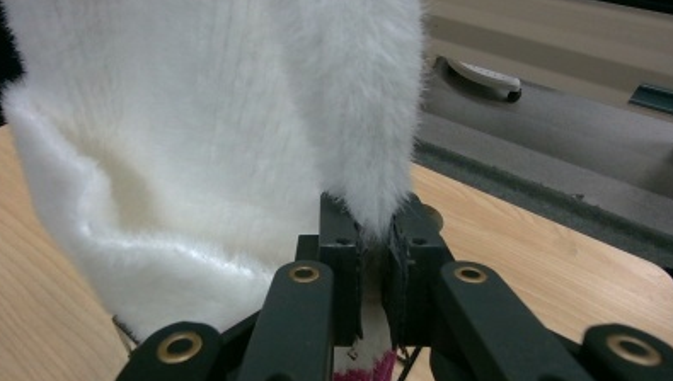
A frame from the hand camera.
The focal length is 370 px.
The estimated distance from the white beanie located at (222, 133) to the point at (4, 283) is three hundred forty-one millimetres.
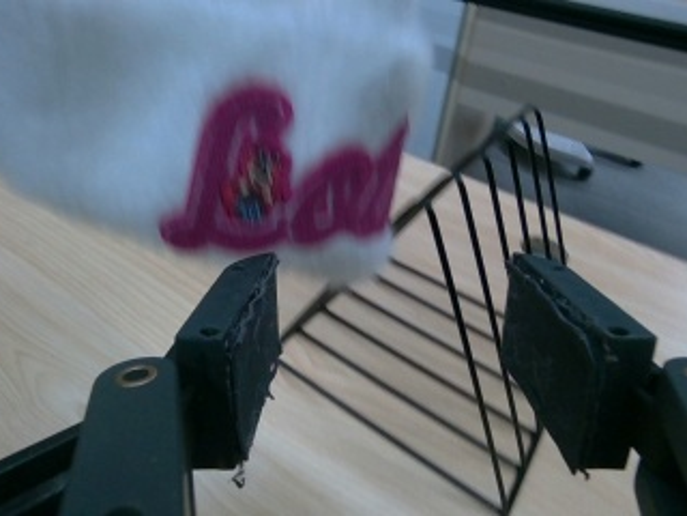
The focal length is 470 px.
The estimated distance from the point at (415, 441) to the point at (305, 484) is seventy-six millimetres.
